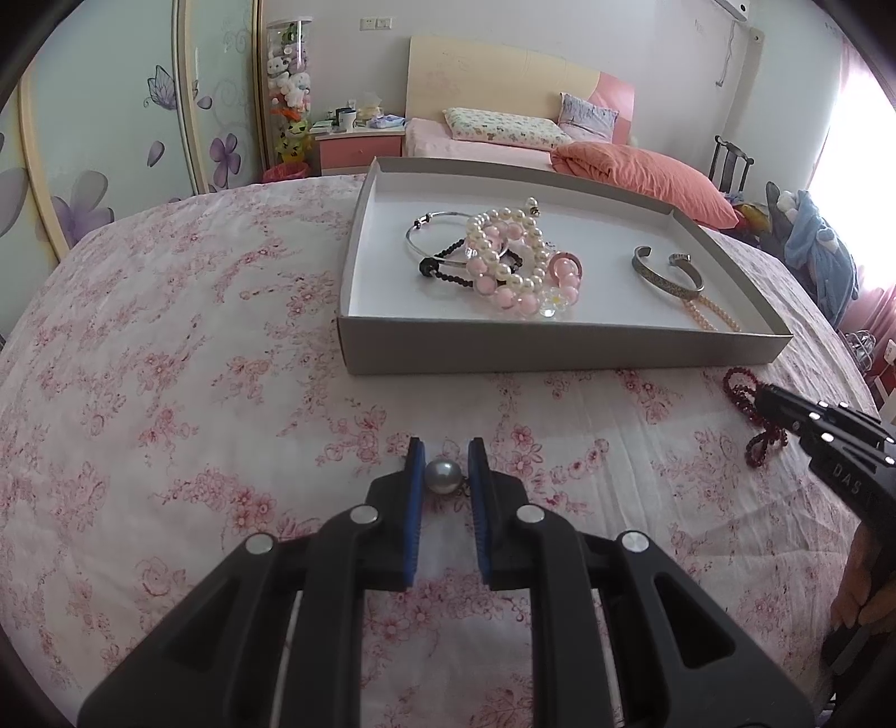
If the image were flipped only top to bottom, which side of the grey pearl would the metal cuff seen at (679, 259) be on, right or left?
right
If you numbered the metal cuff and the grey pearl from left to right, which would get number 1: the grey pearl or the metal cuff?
the grey pearl
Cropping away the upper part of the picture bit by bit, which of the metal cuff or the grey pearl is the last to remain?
the grey pearl
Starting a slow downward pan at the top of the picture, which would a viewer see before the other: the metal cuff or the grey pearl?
the metal cuff
